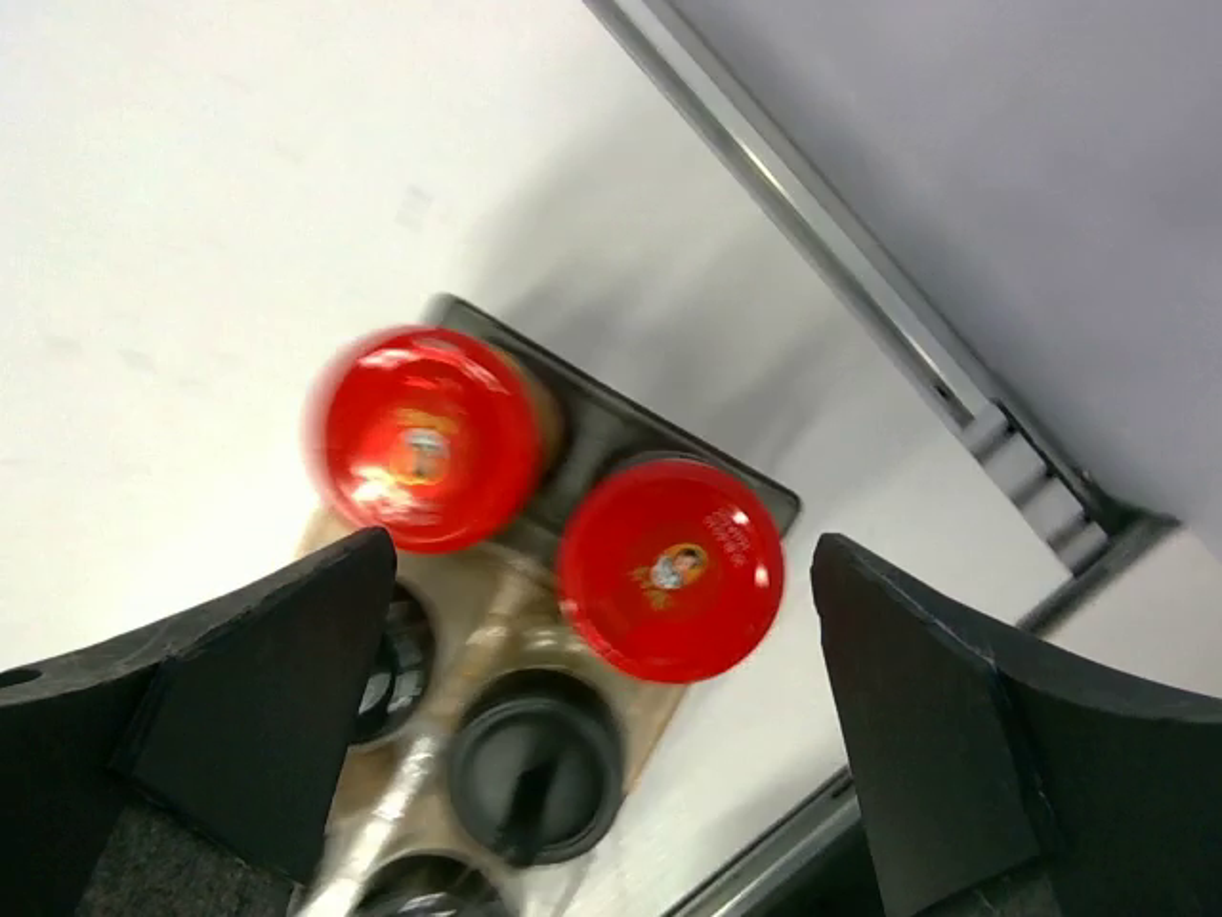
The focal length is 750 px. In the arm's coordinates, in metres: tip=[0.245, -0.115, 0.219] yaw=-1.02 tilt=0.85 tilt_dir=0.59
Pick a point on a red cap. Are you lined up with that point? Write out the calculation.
Red cap: at (673, 562)
Going straight down, the gripper lands at: (621, 512)
Gap right in the picture ≈ 0.015 m
Gap up in the picture ≈ -0.015 m
Picture right, in the arm's axes = (cos(yaw), sin(yaw)) = (cos(-1.02), sin(-1.02)) = (0.523, -0.852)
Picture up, in the arm's axes = (-sin(yaw), cos(yaw)) = (0.852, 0.523)
Move = gap right · picture right + gap up · picture up = 0.015 · (0.523, -0.852) + (-0.015) · (0.852, 0.523) = (-0.005, -0.021) m
New position = tip + move = (0.245, -0.115) + (-0.005, -0.021) = (0.240, -0.136) m
Distance to move = √((-0.005)² + (-0.021)²) = 0.022 m
Lined up (within 0.02 m)? 0.022 ≥ 0.02, so no
